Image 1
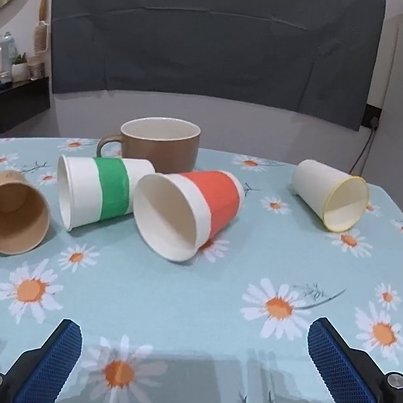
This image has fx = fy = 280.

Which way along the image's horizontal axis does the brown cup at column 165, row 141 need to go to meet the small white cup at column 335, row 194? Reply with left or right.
Right.
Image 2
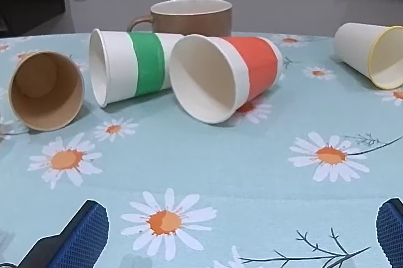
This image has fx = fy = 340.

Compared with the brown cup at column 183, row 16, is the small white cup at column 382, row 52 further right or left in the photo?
Right.
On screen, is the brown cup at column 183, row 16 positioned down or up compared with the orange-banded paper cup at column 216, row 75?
Up.
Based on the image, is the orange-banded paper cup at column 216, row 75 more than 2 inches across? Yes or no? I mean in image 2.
Yes.
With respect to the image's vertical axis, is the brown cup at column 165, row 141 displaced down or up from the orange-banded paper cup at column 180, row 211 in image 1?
Up.
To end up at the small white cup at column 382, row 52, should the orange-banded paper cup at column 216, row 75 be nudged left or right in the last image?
Right.
